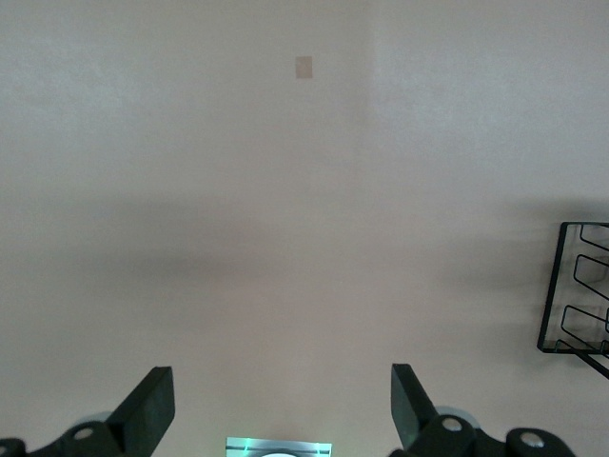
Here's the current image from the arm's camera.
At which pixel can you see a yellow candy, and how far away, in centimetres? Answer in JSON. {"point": null, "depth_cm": null}
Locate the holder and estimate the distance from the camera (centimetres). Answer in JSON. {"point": [573, 314], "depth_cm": 61.3}
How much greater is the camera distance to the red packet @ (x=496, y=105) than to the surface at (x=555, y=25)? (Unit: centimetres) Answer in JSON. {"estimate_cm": null}
